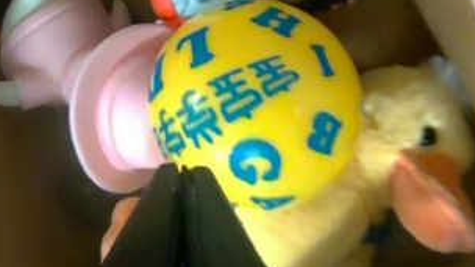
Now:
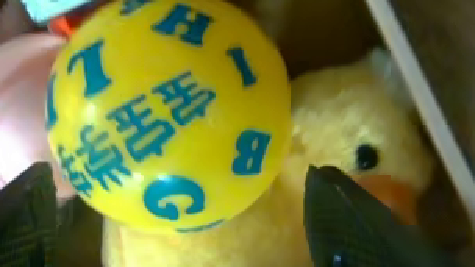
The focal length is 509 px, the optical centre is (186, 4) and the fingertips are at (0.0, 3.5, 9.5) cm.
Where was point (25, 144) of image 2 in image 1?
[143, 112]
